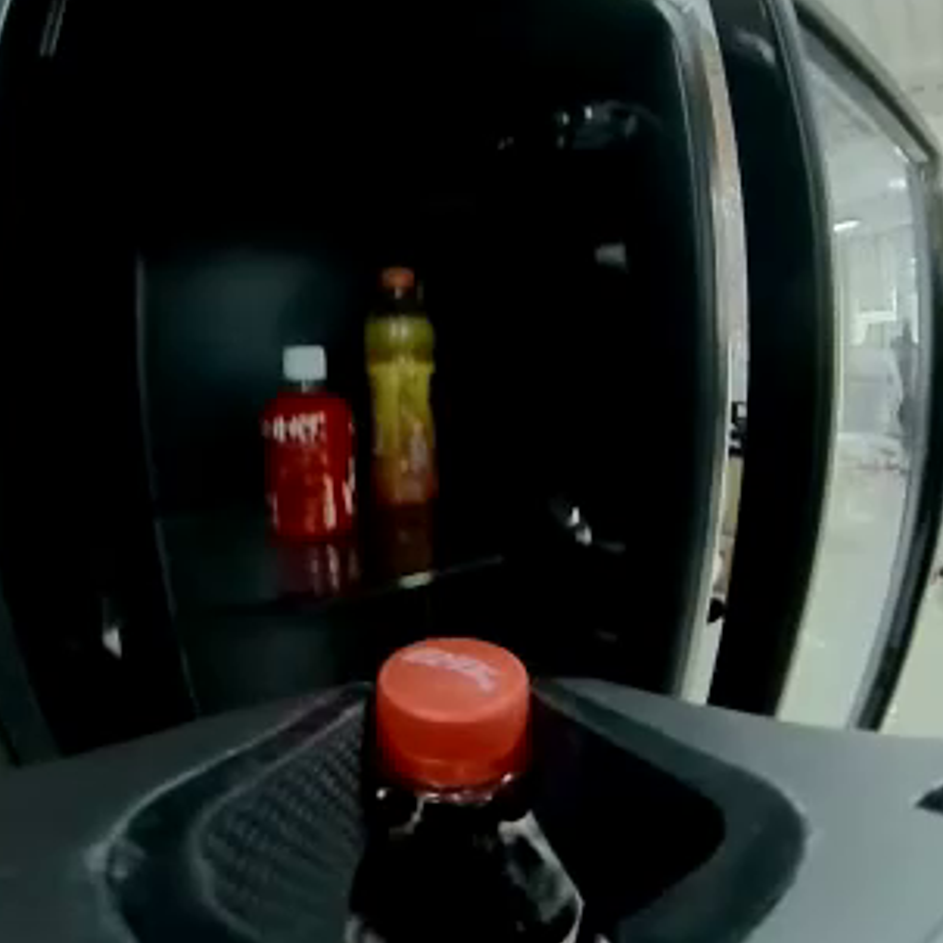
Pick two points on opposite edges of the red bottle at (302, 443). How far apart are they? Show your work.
Real span: about 6.2 cm
Endpoints: (266, 443), (353, 443)
Span in the image = 353 - 266 = 87 px
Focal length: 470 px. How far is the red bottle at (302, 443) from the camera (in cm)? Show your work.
Distance = focal length * real span / span in the image = 470 * 6.2 / 87 = 33.5 cm
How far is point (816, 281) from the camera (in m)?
0.190
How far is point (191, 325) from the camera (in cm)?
38.9
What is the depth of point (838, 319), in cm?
19.3
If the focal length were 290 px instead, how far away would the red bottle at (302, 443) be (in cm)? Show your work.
Distance = focal length * real span / span in the image = 290 * 6.2 / 87 = 20.7 cm
